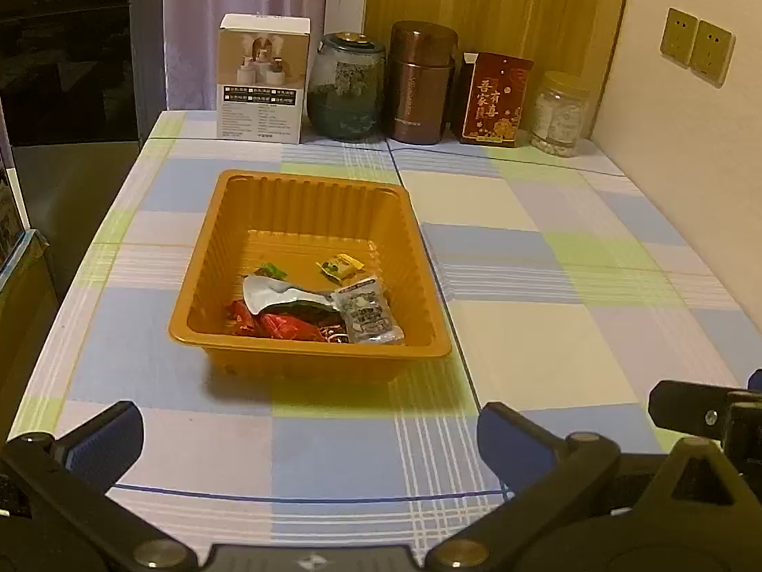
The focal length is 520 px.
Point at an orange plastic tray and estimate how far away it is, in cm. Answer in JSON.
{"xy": [291, 223], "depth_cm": 59.4}
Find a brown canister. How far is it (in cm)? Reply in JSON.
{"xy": [421, 49], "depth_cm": 73.9}
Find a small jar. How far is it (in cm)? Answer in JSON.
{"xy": [563, 96], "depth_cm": 79.0}
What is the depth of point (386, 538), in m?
0.324
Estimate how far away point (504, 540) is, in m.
0.062
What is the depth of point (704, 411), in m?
0.145
